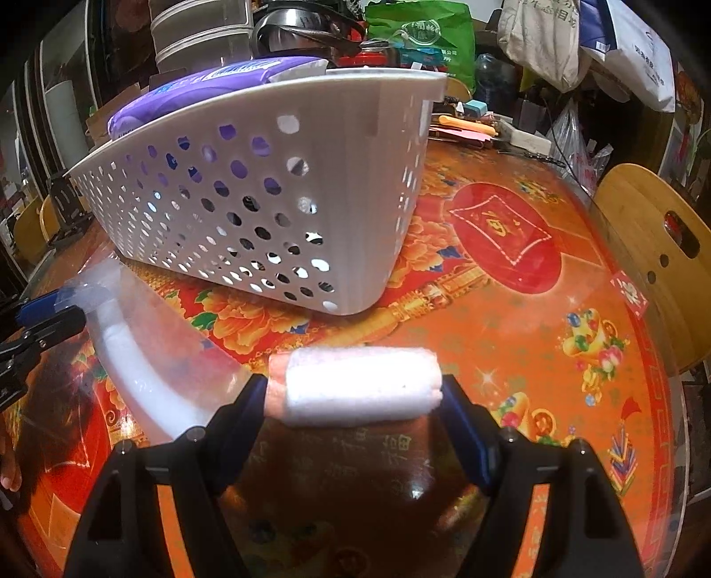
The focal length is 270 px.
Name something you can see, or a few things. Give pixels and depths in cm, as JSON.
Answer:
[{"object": "rolled white cloth", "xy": [359, 385], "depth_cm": 10.3}]

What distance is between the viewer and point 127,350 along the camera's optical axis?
0.426 feet

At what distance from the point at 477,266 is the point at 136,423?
0.811 feet

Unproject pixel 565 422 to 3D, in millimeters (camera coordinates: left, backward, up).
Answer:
(-117, -105, -64)

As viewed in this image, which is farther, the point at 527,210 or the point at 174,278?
the point at 527,210

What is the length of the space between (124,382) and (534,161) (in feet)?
1.921

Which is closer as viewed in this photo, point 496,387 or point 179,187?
point 179,187

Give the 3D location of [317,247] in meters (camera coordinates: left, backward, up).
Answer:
(0.014, -0.104, 0.023)

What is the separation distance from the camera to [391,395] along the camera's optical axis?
10.2cm

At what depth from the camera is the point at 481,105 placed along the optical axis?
404mm

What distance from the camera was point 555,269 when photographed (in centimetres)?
17.7

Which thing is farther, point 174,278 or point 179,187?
point 174,278

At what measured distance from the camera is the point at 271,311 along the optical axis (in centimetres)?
16.4

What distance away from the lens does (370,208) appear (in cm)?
9.2

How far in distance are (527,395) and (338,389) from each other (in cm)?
10.2

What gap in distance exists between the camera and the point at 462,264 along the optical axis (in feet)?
0.594

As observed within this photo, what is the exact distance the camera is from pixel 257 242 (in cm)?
11.0

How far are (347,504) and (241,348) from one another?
10.2 cm
